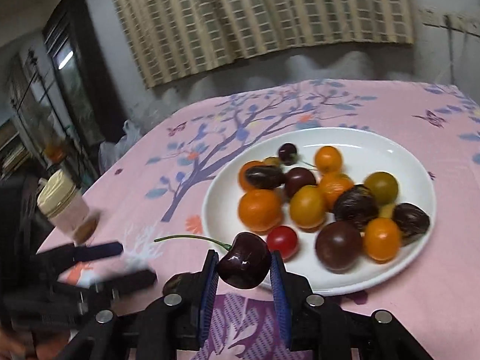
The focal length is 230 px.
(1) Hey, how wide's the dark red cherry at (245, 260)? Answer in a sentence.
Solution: Side to side, the width of the dark red cherry at (245, 260) is about 2.5 centimetres.
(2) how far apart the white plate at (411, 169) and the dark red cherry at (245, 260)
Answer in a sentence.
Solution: The vector from the white plate at (411, 169) to the dark red cherry at (245, 260) has a length of 22.3 centimetres.
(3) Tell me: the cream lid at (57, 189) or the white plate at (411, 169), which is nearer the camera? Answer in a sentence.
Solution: When the cream lid at (57, 189) and the white plate at (411, 169) are compared by distance to the camera, the closer is the white plate.
